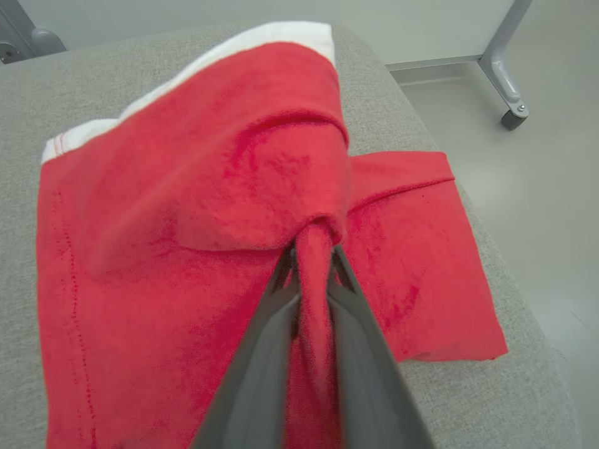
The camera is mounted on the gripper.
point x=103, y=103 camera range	24.6cm.
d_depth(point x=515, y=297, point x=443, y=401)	2.9cm.
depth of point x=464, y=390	18.8cm.
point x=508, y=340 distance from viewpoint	20.2cm.
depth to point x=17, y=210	20.0cm.
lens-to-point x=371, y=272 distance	17.9cm.
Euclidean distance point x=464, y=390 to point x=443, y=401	1.6cm.
